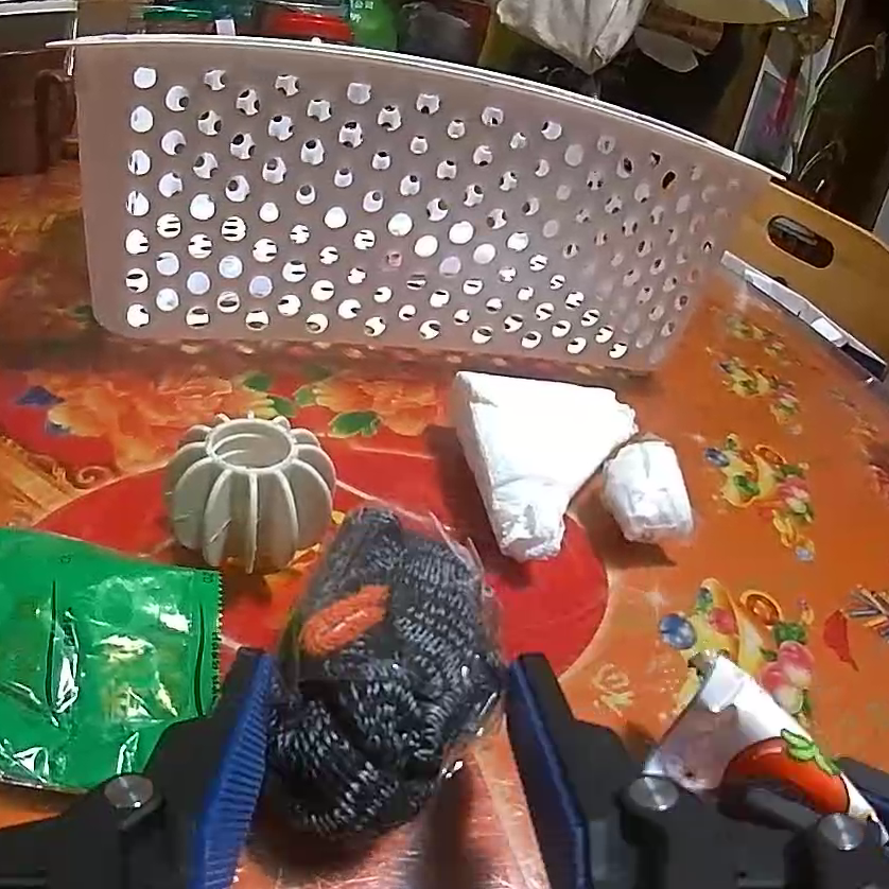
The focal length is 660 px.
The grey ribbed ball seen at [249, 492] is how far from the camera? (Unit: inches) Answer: 5.8 in
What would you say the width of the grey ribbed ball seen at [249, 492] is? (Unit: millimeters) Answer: 42 mm
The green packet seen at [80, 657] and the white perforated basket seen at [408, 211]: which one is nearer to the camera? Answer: the green packet
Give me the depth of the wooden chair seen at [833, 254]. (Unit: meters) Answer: 0.660 m
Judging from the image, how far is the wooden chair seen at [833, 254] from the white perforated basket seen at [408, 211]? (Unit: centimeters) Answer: 75.5 cm
